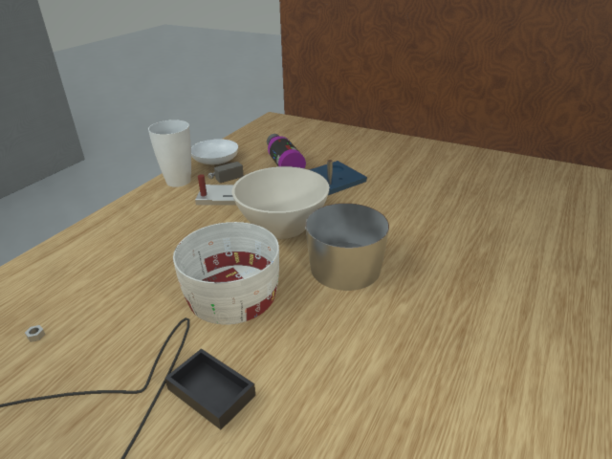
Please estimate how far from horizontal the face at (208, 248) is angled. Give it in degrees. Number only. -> 85
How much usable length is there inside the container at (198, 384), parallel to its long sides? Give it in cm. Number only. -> 7
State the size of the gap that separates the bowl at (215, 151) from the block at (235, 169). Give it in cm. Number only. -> 3
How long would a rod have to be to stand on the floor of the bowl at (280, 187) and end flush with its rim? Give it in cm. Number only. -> 6
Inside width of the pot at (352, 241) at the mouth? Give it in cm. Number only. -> 10
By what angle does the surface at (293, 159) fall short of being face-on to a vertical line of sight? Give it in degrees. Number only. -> 89
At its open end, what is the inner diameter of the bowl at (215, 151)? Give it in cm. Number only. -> 9
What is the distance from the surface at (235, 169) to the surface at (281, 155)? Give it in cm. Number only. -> 8
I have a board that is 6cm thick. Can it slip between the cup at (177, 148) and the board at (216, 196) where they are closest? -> no
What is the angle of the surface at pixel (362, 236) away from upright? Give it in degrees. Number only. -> 6
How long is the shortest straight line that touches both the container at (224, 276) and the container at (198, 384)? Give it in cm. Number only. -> 5
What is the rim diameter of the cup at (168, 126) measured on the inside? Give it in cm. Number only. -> 6
